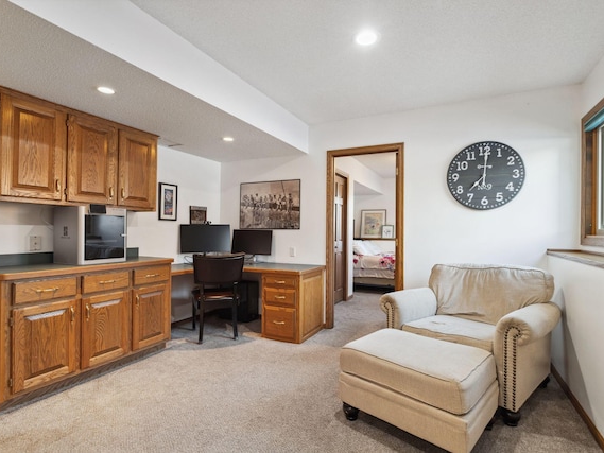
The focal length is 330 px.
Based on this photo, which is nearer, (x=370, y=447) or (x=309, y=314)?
(x=370, y=447)

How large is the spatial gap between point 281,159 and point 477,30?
2.61m

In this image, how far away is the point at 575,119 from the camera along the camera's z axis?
287 centimetres

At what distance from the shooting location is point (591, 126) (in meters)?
2.66

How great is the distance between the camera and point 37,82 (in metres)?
2.21

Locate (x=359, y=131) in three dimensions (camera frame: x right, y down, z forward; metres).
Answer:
(0.66, -1.10, 3.79)

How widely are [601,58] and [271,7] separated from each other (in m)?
2.45

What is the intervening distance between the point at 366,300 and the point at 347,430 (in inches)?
145

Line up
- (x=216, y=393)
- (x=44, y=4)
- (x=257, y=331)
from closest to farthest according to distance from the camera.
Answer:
(x=44, y=4), (x=216, y=393), (x=257, y=331)

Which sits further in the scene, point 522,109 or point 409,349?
point 522,109

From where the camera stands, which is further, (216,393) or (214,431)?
(216,393)

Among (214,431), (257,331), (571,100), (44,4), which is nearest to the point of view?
(44,4)

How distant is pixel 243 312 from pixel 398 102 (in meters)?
3.06

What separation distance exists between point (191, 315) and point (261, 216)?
1.57 metres

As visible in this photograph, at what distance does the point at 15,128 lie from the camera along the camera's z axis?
91.2 inches

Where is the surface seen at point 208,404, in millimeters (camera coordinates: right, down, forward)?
(-622, 1190, 2217)

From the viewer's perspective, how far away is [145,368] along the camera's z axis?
9.16 feet

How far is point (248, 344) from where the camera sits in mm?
3395

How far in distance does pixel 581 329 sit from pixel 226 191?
4056 millimetres

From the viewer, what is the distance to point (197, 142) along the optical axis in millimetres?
3694

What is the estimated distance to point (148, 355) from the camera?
3.06m

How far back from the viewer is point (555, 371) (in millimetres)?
2647

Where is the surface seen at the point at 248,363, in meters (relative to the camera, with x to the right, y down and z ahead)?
(-0.46, 1.20, 2.91)
